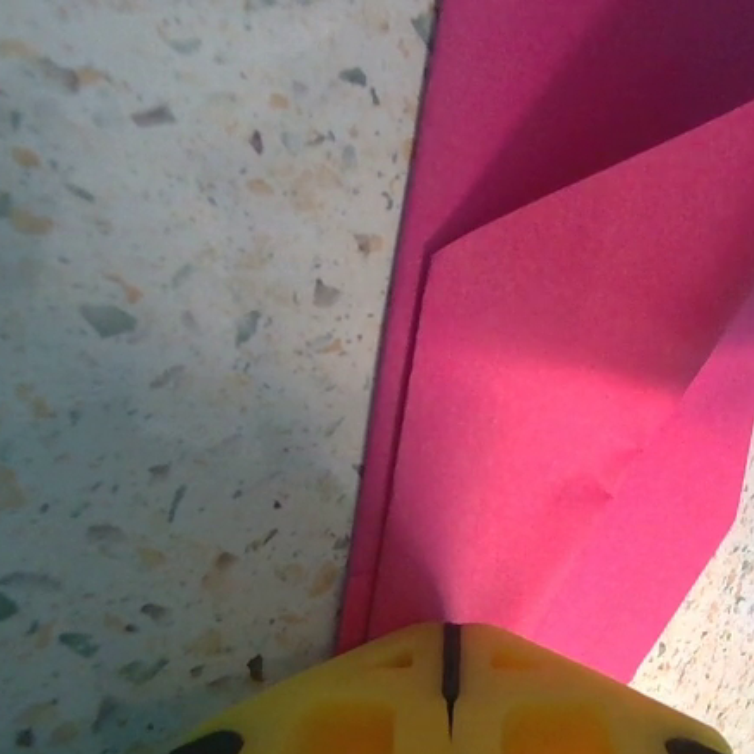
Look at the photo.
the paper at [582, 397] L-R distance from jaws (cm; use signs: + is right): 1.9
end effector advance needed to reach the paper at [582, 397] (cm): 2.1
